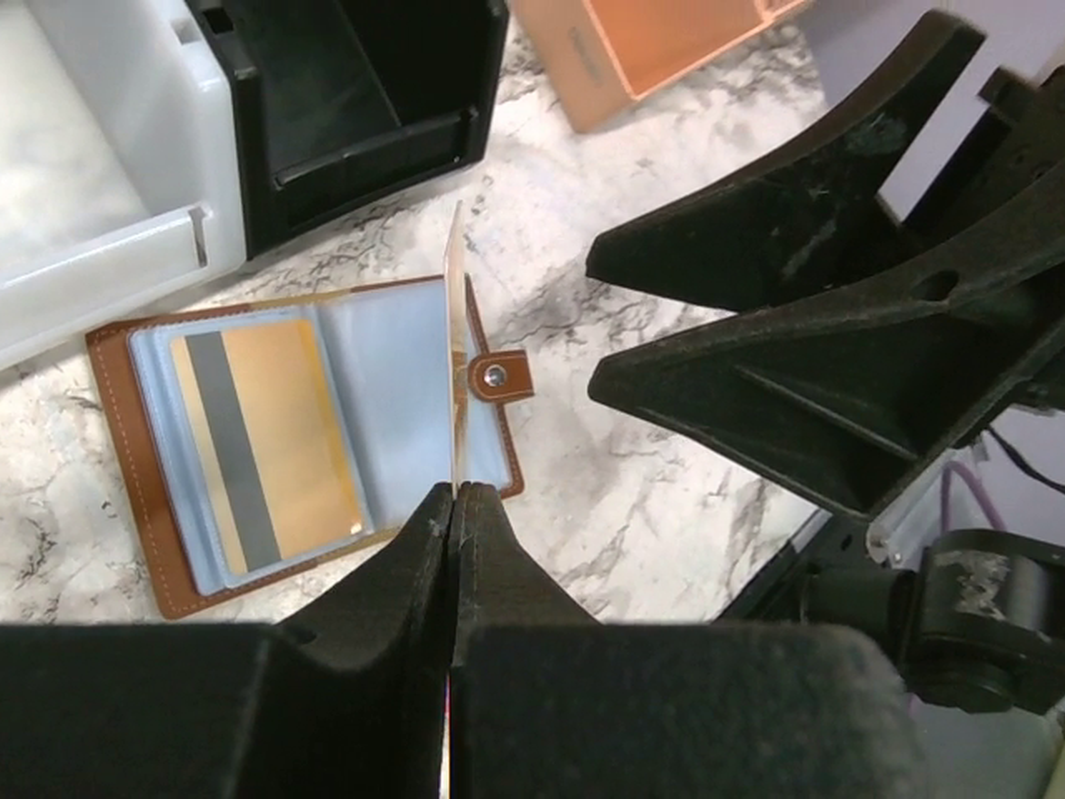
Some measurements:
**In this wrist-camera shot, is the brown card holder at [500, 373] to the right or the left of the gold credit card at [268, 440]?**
right

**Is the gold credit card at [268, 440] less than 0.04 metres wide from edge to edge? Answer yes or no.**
no

